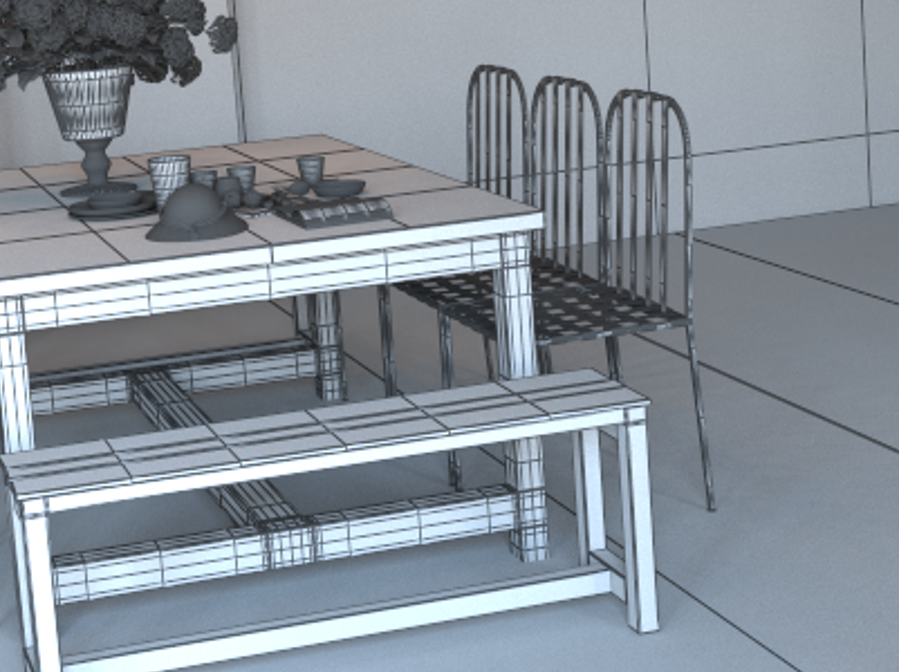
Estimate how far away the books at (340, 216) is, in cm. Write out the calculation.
Endpoints: (281, 218), (389, 207)
Actual span: about 24.4 cm
Apparent span = sqrt((389 - 281)^2 + (218 - 207)^2) = 109 px
Focal length: about 1990 px
Depth = focal length * actual span / apparent span = 1990 * 24.4 / 109 = 445.5 cm
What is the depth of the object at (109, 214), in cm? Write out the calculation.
Endpoints: (67, 212), (156, 208)
Actual span: about 21.4 cm
Apparent span = sqrt((156 - 67)^2 + (212 - 208)^2) = 89 px
Depth = focal length * actual span / apparent span = 1990 * 21.4 / 89 = 478.5 cm
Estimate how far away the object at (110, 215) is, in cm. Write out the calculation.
Endpoints: (68, 213), (157, 212)
Actual span: about 21.3 cm
Apparent span = sqrt((157 - 68)^2 + (213 - 212)^2) = 89 px
Depth = focal length * actual span / apparent span = 1990 * 21.3 / 89 = 476.3 cm
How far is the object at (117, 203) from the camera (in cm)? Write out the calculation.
Endpoints: (68, 206), (156, 202)
Actual span: about 21.1 cm
Apparent span = sqrt((156 - 68)^2 + (206 - 202)^2) = 88 px
Depth = focal length * actual span / apparent span = 1990 * 21.1 / 88 = 477.1 cm
